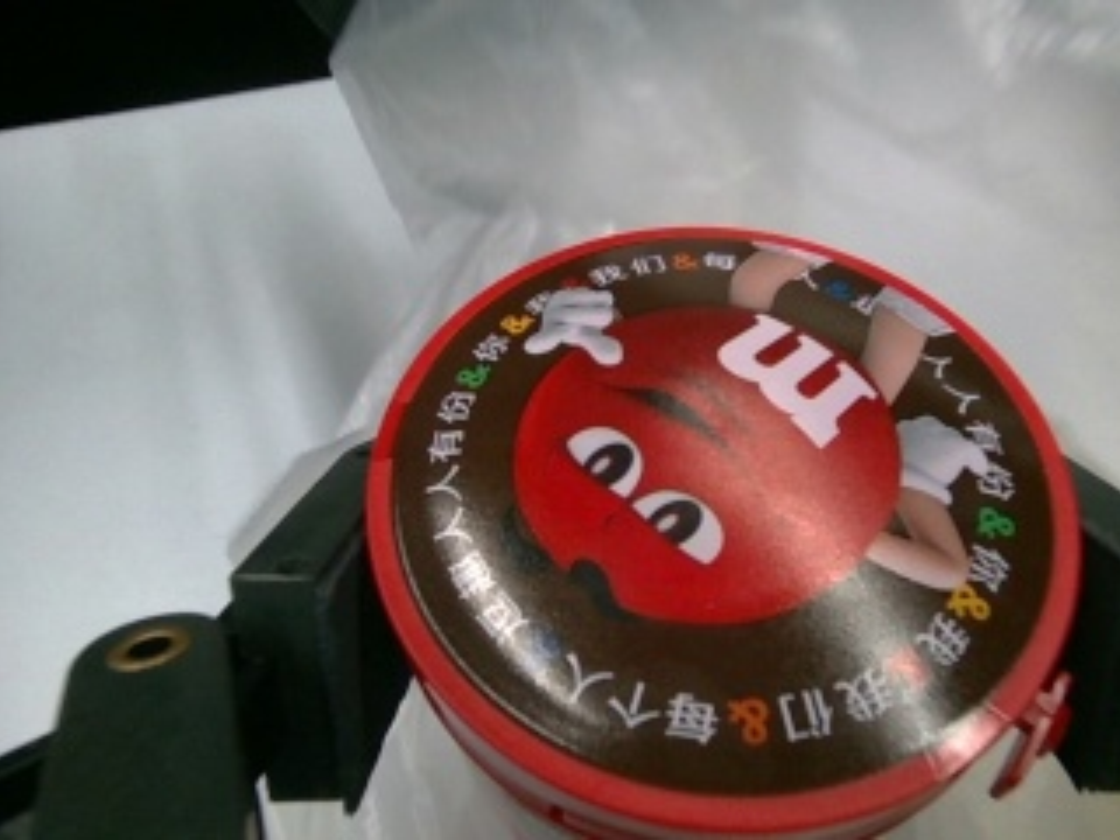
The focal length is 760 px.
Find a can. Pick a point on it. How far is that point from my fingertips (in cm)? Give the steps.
Where the fingertips would meet: at (681, 464), depth ≈ 11.2 cm
Can: at (722, 502), depth ≈ 7.2 cm
Forward = object depth - fingertip depth = 7.2 - 11.2 = -4.0 cm
Right of the fingertips ≈ 0.1 cm
Down from the fingertips ≈ 0.1 cm
Straight-line distance = sqrt(forward^2 + right^2 + down^2) = sqrt((-4.0)^2 + 0.1^2 + 0.1^2) = 4.0 cm
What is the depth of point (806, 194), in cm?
23.8
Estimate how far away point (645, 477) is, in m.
0.074
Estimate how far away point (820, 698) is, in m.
0.061
